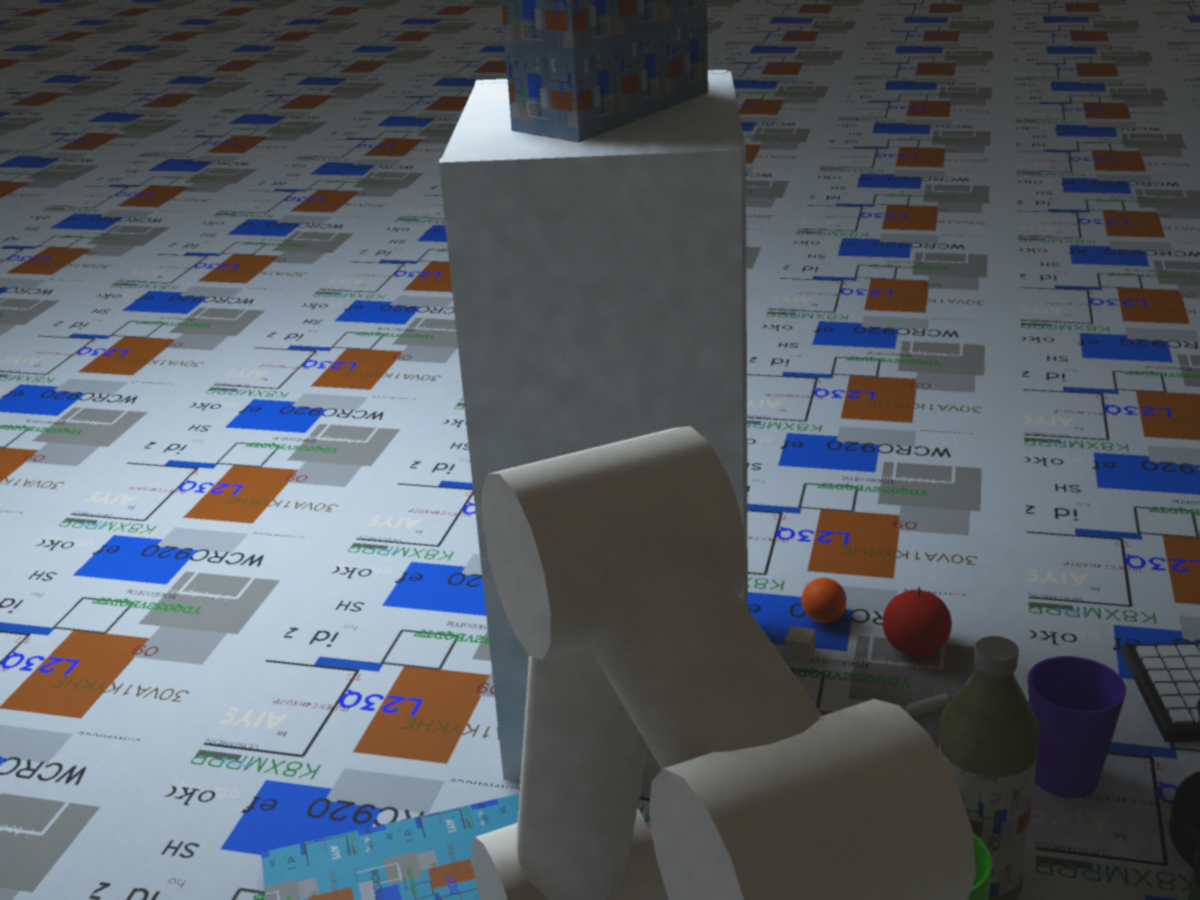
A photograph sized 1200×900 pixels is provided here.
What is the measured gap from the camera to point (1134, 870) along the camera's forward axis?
1.13 m

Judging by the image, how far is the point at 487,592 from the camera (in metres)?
1.17

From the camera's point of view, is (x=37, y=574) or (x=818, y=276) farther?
(x=818, y=276)

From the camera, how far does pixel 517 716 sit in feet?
4.02

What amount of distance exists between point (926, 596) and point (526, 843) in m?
0.66

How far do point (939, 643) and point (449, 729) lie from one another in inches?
18.27

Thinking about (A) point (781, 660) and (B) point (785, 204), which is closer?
(A) point (781, 660)

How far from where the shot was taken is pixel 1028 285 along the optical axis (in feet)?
7.24

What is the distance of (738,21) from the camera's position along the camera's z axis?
405.7 cm

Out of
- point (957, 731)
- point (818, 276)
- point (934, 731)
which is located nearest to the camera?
point (957, 731)

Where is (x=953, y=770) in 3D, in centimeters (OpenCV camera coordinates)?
(25.7, 23.3, 105.4)

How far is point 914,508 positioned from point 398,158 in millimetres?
1710

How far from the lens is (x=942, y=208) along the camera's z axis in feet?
8.36

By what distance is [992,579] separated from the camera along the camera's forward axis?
1.50 meters

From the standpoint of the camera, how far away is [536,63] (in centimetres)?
102.8

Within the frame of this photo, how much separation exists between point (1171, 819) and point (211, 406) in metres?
1.33

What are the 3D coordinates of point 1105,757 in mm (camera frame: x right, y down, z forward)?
(416, 253, 1191)
